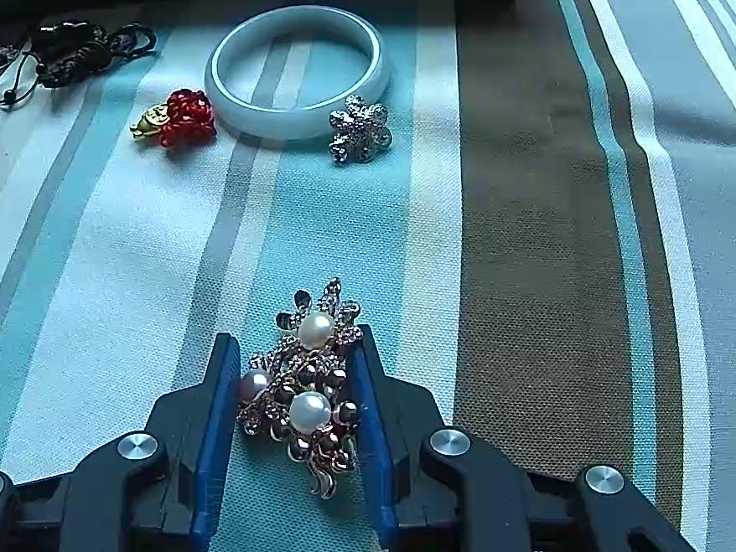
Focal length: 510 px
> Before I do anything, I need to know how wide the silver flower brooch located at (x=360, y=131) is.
0.7 inches
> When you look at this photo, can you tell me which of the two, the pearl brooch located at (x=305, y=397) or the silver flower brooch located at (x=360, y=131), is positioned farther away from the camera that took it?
The silver flower brooch
